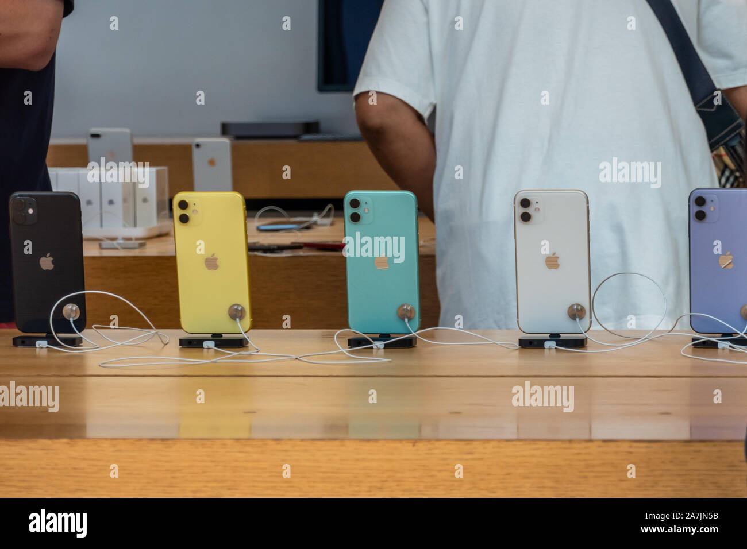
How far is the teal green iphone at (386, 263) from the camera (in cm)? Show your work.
Edges: (379, 191), (382, 335)
Physical span across the view: about 15.0 cm
Apparent span = sqrt((382 - 379)^2 + (335 - 191)^2) = 144 px
Focal length: about 1780 px
Distance from the camera = focal length * physical span / apparent span = 1780 * 15.0 / 144 = 185.4 cm
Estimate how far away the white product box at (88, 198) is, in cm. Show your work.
Edges: (88, 168), (89, 229)
Physical span across the view: about 9.9 cm
Apparent span = sqrt((89 - 88)^2 + (229 - 168)^2) = 61 px
Distance from the camera = focal length * physical span / apparent span = 1780 * 9.9 / 61 = 288.9 cm
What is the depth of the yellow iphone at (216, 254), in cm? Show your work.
Edges: (207, 191), (214, 335)
Physical span across the view: about 15.1 cm
Apparent span = sqrt((214 - 207)^2 + (335 - 191)^2) = 144 px
Distance from the camera = focal length * physical span / apparent span = 1780 * 15.1 / 144 = 186.7 cm
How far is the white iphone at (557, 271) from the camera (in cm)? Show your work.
Edges: (550, 189), (554, 334)
Physical span across the view: about 15.0 cm
Apparent span = sqrt((554 - 550)^2 + (334 - 189)^2) = 145 px
Distance from the camera = focal length * physical span / apparent span = 1780 * 15.0 / 145 = 184.1 cm
